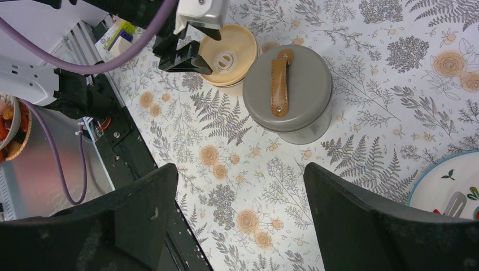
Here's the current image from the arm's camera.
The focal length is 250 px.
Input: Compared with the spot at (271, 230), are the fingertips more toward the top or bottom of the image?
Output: The fingertips are nearer the top of the image than the spot at (271, 230).
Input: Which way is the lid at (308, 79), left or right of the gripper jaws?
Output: My answer: right.
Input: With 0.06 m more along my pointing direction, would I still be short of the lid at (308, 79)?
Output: yes
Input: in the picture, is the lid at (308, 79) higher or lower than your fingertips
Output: In the picture, the lid at (308, 79) appears higher than the fingertips.
